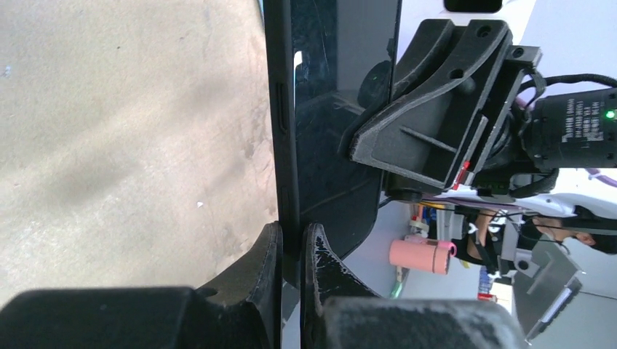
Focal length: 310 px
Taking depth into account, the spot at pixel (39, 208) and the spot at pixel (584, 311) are 153.8 inches apart.
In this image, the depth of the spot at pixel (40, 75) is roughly 6.9 inches.
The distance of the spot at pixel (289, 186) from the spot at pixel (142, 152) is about 6.1 inches.
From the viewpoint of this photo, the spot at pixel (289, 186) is 5.1 inches away.
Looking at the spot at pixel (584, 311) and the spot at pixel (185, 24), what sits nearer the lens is the spot at pixel (185, 24).
